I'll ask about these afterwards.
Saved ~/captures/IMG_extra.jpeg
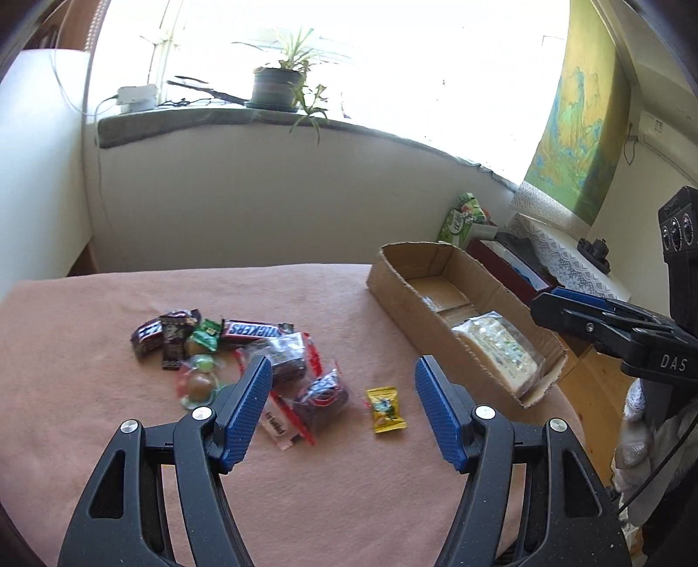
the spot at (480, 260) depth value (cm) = 86.2
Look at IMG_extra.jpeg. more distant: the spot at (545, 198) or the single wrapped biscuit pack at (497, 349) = spot at (545, 198)
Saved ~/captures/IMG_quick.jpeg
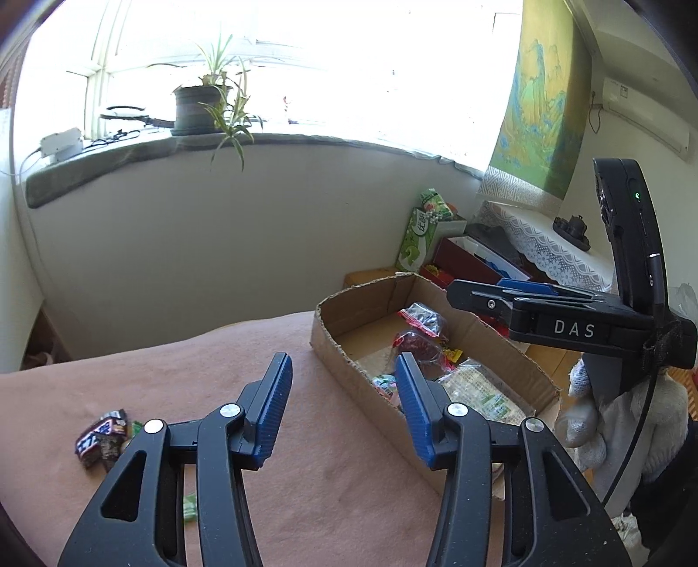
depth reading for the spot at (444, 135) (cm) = 165.7
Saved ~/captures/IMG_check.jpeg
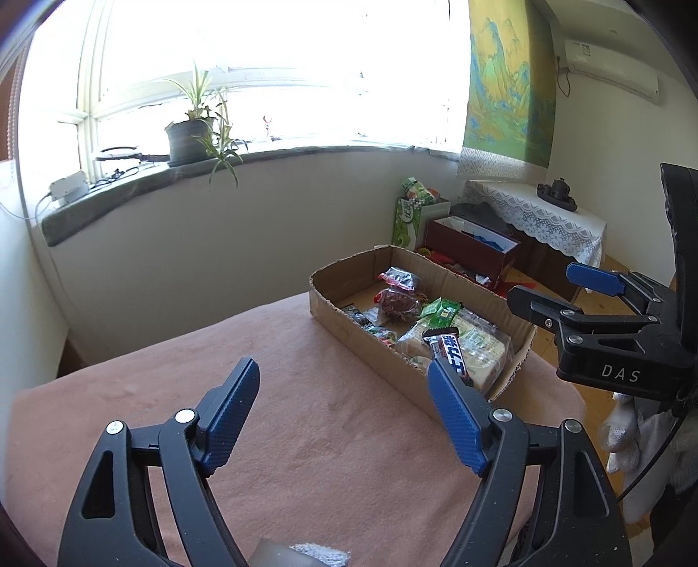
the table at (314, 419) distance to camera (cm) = 24.1
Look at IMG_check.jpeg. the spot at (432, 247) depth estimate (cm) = 93.1
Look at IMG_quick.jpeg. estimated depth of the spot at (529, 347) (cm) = 74.5
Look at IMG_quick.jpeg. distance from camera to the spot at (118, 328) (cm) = 54.0
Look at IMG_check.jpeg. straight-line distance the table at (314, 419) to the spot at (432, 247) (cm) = 82.2
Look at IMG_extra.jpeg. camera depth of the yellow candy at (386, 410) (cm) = 21.7
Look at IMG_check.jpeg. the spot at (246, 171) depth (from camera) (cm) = 60.6
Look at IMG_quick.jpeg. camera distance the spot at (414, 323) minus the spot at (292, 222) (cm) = -38.7
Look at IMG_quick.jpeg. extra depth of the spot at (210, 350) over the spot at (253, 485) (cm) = 10.0
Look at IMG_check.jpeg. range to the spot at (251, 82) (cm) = 101.8
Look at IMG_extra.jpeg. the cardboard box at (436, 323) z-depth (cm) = 25.1
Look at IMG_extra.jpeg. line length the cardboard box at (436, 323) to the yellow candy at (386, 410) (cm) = 9.7
